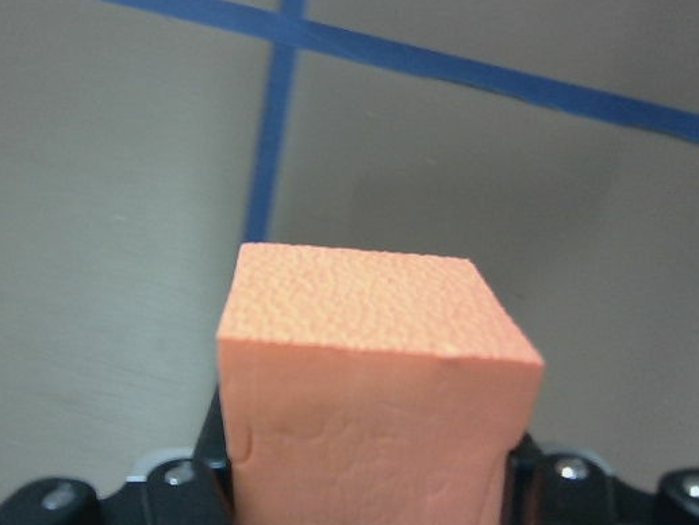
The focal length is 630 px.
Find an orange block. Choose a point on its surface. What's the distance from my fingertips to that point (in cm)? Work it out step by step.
Where the fingertips would meet: pixel (354, 414), depth: about 15.9 cm
Orange block: pixel (380, 378), depth: about 11.3 cm
Forward = object depth - fingertip depth = 11.3 - 15.9 = -4.6 cm
Right of the fingertips: about 0.1 cm
Down from the fingertips: about -1.8 cm
Total distance = sqrt(forward^2 + right^2 + down^2) = sqrt((-4.6)^2 + 0.1^2 + (-1.8)^2) = 4.9 cm
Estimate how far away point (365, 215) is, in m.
0.23
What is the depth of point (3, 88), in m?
0.24
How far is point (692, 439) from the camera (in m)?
0.24
